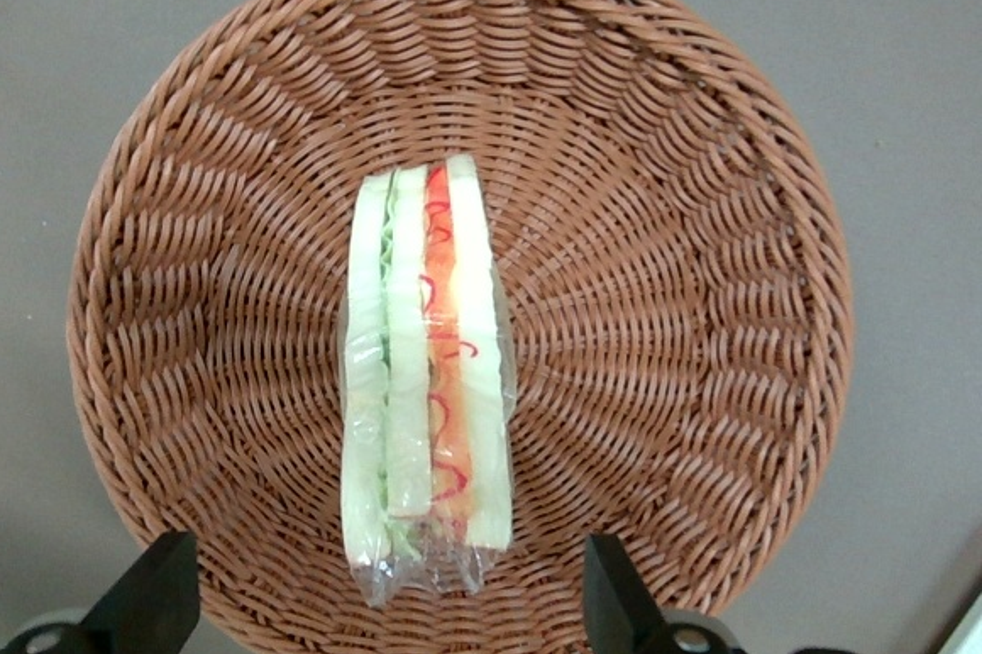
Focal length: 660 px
vertical offset, wrist-cam image, gripper line to the round reddish-brown basket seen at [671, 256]
(Unit: centimeters) Reply in plain English.
Answer: It's 6.5 cm up.
which way to nudge the arm for the round reddish-brown basket, left or right
Reply in plain English.
Answer: From what I can see, right.
Forward distance along the tool axis, fingertips to the round reddish-brown basket, in centimeters? Reply in plain English.
Answer: It's 12.5 cm.
